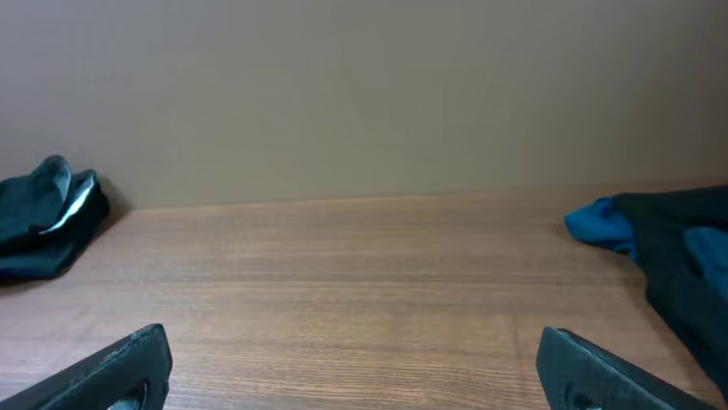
What distance separates the spot at (382, 45) from the camera?
=> 52.1 centimetres
Can you measure the spot at (280, 227) to the spot at (382, 45)?
=> 29.9 centimetres
I want to know how far the spot at (430, 125) is from the camera.
=> 56.8 centimetres
Next, the distance between the spot at (155, 214) and the spot at (209, 167).
=> 14.5 centimetres
Give the 3D distance separating the spot at (693, 13) and the spot at (430, 125).
=> 33.5 centimetres
Camera distance of the spot at (280, 227)?
=> 58.1 centimetres
Now determine: the spot at (209, 167) or the spot at (693, 13), which is farther from the camera?
=> The spot at (209, 167)
Depth estimate for the spot at (155, 214), please.
=> 69.2 centimetres
